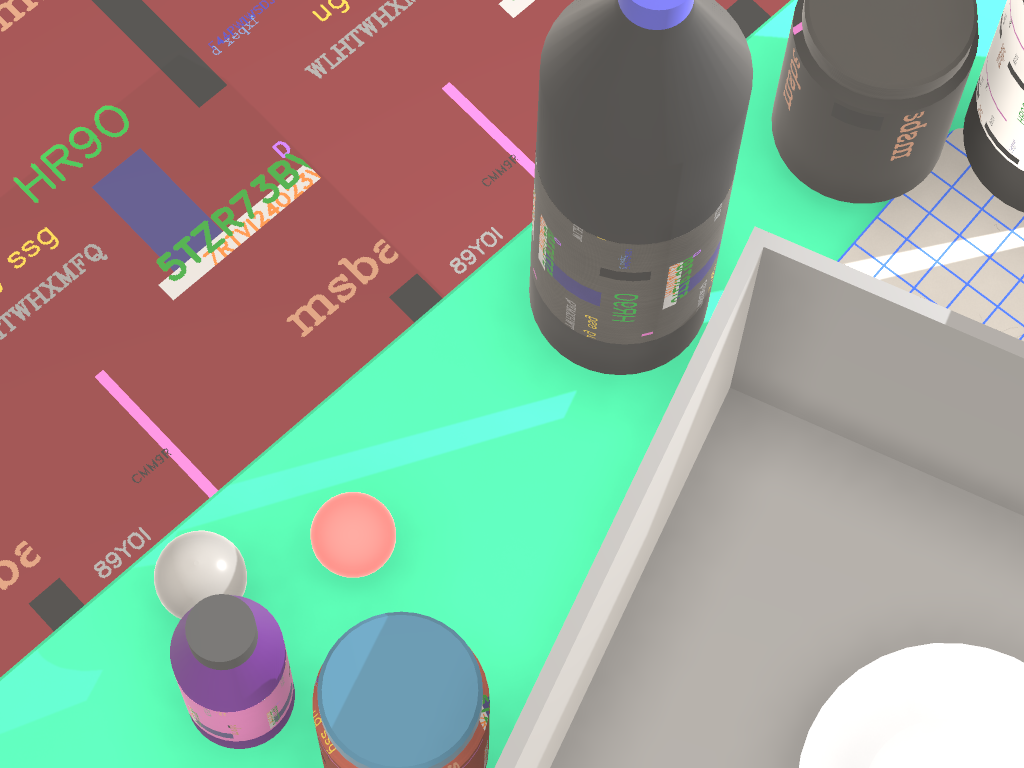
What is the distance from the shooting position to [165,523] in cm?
218.8

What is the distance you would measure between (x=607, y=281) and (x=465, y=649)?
0.18 meters

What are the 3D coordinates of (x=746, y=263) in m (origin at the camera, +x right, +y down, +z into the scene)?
(0.100, -0.051, 1.193)

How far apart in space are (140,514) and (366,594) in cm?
90.3

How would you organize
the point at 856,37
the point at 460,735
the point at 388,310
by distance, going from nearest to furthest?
the point at 460,735 → the point at 856,37 → the point at 388,310

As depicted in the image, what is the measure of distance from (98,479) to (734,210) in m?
0.93

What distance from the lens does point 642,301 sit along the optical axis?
4.171 ft

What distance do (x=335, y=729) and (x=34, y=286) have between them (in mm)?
1142

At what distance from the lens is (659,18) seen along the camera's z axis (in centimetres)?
108.3

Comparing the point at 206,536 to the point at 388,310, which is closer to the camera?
the point at 206,536

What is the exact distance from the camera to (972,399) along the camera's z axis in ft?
4.06

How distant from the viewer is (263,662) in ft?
3.97

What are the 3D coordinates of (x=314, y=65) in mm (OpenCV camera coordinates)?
(-164, -265, 2334)

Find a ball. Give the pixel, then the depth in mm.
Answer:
(353,534), 1284 mm

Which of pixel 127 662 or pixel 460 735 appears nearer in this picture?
pixel 460 735

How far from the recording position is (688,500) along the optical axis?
133.0 cm

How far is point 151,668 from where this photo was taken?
1.30 m

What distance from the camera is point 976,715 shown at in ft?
4.23
